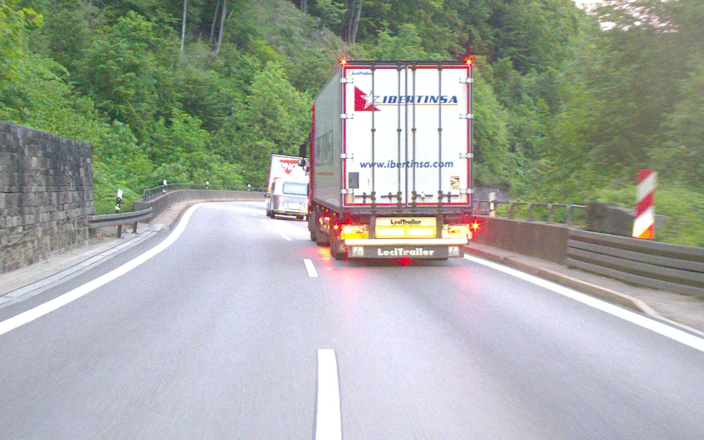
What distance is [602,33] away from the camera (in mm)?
41397

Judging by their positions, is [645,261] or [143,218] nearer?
[645,261]

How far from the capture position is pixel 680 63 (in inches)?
1659

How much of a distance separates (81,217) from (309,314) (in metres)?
15.3

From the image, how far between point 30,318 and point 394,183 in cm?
1124

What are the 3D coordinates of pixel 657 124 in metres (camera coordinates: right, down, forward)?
(9.19, -2.85, 45.90)

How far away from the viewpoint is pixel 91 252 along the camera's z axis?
109 feet

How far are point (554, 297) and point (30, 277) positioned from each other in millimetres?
8938

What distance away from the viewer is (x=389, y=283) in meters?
24.7

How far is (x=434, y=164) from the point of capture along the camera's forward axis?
28.3m

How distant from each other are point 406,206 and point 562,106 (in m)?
30.6

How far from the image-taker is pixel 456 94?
92.8ft

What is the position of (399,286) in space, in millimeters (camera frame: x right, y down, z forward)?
(740, 1035, 23965)

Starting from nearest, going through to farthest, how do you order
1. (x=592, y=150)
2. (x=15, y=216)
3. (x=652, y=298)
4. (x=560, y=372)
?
1. (x=560, y=372)
2. (x=652, y=298)
3. (x=15, y=216)
4. (x=592, y=150)

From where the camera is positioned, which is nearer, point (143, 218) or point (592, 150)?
point (143, 218)

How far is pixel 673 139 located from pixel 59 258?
2125 cm

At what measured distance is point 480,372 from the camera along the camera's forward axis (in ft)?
42.9

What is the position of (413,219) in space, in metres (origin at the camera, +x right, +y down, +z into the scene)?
(1.14, -0.01, 28.48)

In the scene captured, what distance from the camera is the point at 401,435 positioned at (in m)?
9.76

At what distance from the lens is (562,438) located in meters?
9.68

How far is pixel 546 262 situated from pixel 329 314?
11.0 m

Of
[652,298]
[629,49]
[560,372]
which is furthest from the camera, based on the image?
[629,49]

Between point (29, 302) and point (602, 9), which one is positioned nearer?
point (29, 302)
